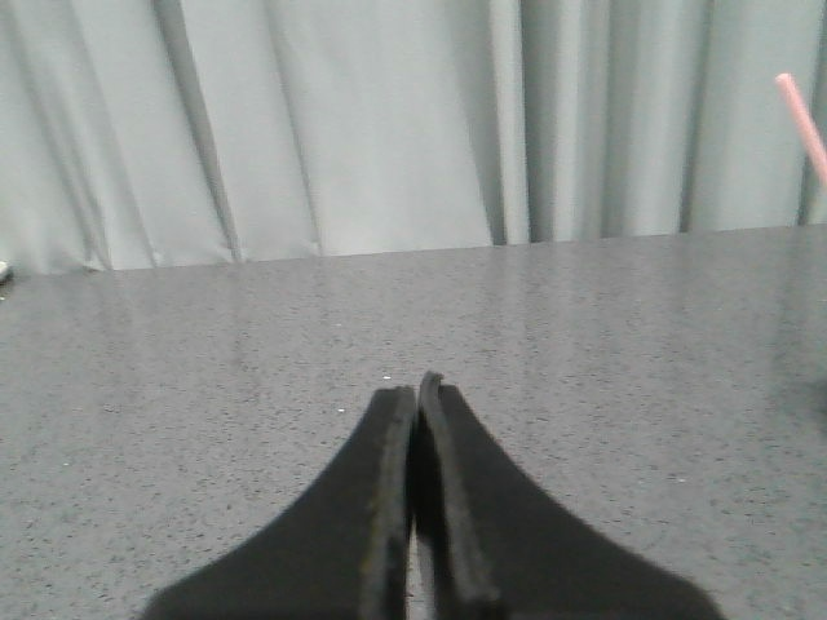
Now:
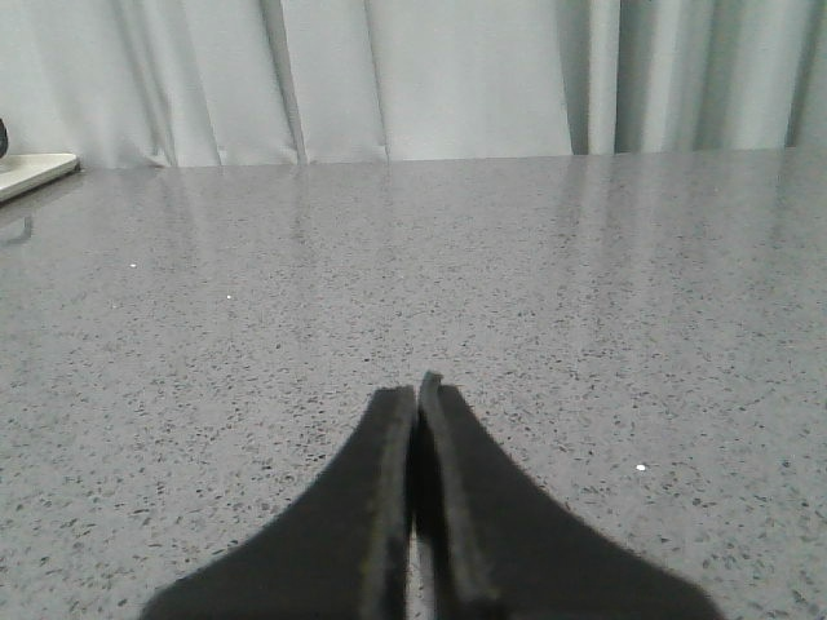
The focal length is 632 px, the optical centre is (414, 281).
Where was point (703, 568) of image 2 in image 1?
out of view
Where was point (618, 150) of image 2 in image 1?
[533, 241]
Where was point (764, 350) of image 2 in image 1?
[649, 482]
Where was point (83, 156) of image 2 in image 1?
[15, 265]
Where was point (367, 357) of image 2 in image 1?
hidden
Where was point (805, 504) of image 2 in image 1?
out of view
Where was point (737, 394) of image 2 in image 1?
[625, 535]
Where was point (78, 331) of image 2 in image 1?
[25, 493]
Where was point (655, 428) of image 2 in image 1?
hidden
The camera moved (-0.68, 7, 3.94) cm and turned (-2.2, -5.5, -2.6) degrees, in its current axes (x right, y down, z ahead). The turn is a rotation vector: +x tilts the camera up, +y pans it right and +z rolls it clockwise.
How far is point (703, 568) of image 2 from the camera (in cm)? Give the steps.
Same point in image 1: out of view, so can't triangulate
Depth ≈ 18.7 cm
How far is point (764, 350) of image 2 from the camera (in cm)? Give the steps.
Same point in image 1: (649, 482)
Lens distortion: small
Without the rotation = (649, 482) rotated by (2.2, 5.5, 2.6) degrees = (708, 475)
Shift in y = 475 - 350 = 125 px
Pixels from centre = 475 - 281 = 194 px
Depth = (focal length * move down - pixels from centre * move ahead) / shift = (632 * 7 - 194 * 3.94) / 125 = (4424 - 764.36) / 125 = 3659.64 / 125 = 29.3 cm
